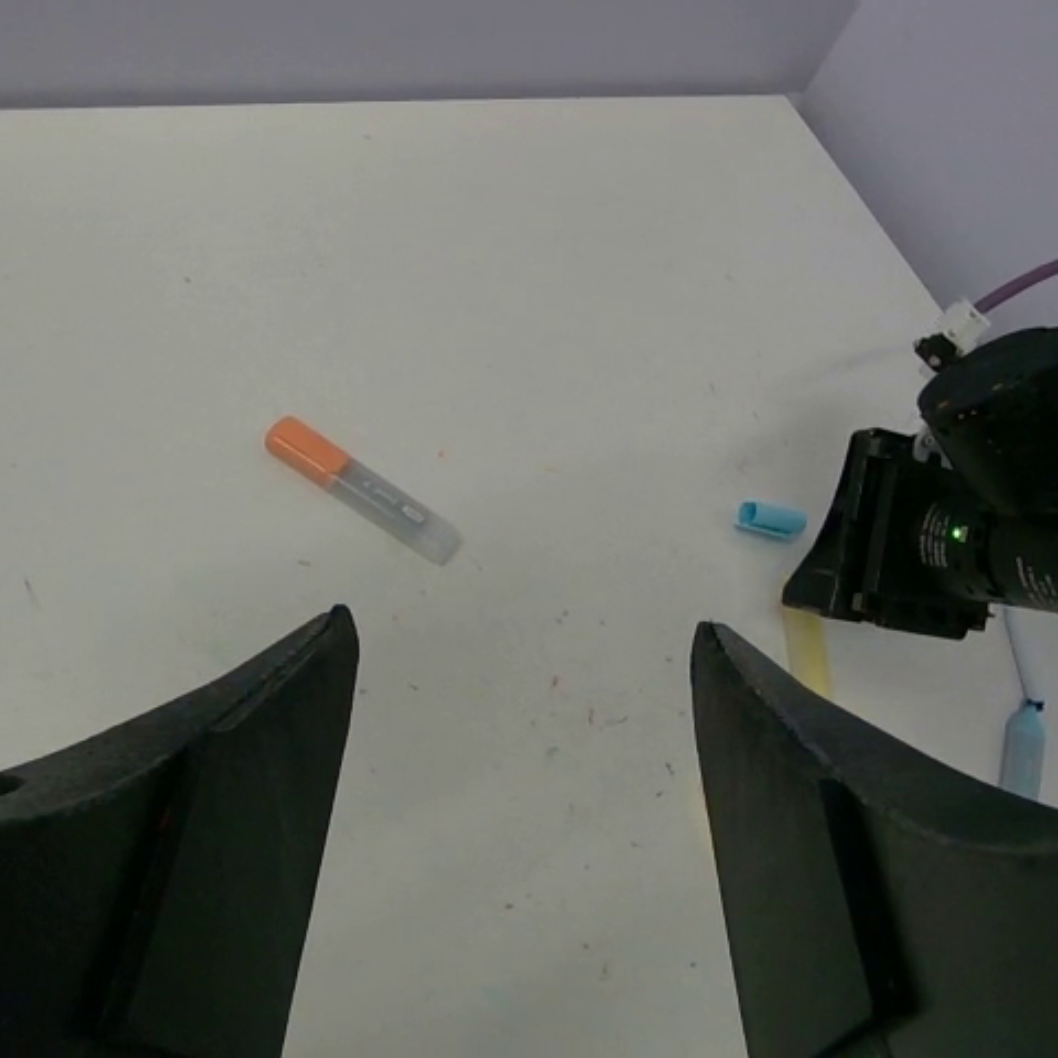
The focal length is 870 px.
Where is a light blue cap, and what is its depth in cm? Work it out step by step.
Pixel: (770, 519)
Endpoints: (740, 514), (802, 527)
Size in pixels = √((802 − 740)² + (527 − 514)²) = 63 px
True size ≈ 4.2 cm
Distance from the camera = focal length × true size / size in pixels = 870 × 4.2 / 63 = 58.0 cm
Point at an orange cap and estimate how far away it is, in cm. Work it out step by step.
Pixel: (289, 441)
Endpoints: (271, 427), (339, 473)
Size in pixels = √((339 − 271)² + (473 − 427)²) = 82 px
True size ≈ 4.4 cm
Distance from the camera = focal length × true size / size in pixels = 870 × 4.4 / 82 = 46.7 cm
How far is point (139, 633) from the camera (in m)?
0.410
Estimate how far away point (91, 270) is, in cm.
48.8
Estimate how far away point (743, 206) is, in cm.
73.1
